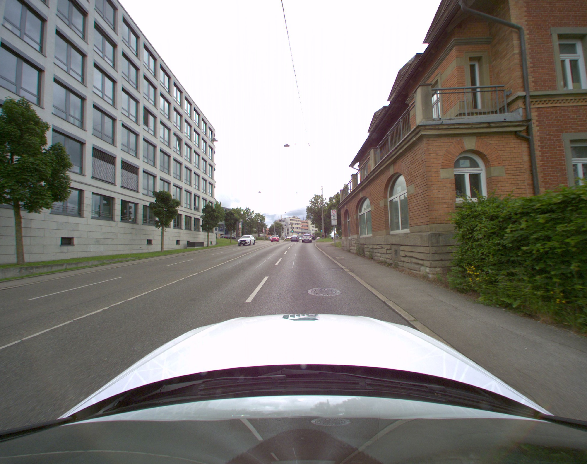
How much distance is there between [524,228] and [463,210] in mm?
1706

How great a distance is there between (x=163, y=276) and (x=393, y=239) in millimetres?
9084

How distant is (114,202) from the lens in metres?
19.0

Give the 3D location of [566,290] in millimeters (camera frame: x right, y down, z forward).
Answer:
(4013, 886, 3284)

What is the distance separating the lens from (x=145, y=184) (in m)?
27.6

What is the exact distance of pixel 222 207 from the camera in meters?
74.6

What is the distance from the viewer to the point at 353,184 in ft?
50.8

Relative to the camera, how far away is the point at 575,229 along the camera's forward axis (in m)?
3.11

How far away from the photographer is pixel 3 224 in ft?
38.8

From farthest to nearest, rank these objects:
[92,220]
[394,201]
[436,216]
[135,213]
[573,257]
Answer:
[135,213] → [92,220] → [394,201] → [436,216] → [573,257]

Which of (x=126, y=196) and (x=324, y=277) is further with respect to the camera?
(x=126, y=196)

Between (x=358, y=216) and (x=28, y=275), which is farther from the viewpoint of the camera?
(x=358, y=216)

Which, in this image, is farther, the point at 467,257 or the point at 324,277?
the point at 324,277

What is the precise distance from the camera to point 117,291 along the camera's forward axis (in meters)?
6.44

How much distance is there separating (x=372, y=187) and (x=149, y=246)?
23.1 m

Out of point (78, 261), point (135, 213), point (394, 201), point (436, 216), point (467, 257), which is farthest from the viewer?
point (135, 213)

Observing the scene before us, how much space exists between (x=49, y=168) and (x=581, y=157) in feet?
70.9

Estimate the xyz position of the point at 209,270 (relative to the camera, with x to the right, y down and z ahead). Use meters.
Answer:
(-3.89, 1.72, 9.70)

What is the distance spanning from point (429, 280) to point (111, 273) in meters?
12.9

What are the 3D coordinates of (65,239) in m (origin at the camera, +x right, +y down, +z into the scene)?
(-15.95, 0.60, 15.10)

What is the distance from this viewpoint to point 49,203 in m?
11.1

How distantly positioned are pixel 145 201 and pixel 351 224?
68.7 feet

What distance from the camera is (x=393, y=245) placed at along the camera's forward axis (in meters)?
8.97
